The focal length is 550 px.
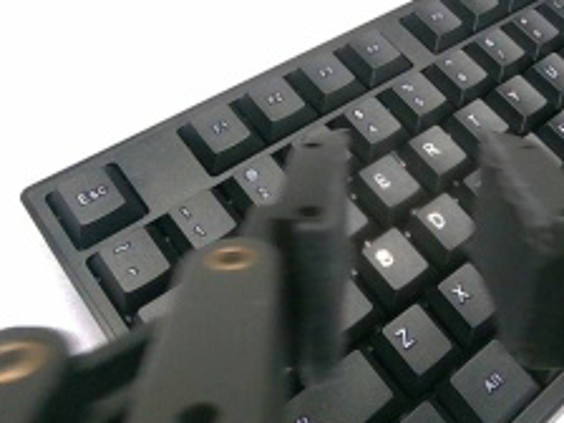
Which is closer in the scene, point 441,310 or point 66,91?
point 441,310

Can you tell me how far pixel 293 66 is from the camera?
0.174 meters

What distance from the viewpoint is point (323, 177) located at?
0.094 m

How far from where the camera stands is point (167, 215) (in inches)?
5.73

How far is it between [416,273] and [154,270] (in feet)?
0.211

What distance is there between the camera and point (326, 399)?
0.122 metres

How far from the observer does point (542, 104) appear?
163 mm

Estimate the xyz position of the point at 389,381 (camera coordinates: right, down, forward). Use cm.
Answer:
(2.5, 4.0, 12.6)

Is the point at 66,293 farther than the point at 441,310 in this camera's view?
Yes

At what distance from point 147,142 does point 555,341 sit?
11.9cm

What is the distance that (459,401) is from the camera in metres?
0.122

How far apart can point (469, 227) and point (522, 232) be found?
63 mm

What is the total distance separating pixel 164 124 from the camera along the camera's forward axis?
16.3 centimetres

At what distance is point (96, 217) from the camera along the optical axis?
5.68 inches

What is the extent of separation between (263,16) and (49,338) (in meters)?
0.169

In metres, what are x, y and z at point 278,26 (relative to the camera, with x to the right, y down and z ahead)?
(0.000, -0.069, 0.210)

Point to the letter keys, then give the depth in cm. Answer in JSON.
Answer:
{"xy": [434, 222], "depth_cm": 14.3}

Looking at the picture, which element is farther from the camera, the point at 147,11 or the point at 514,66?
the point at 147,11
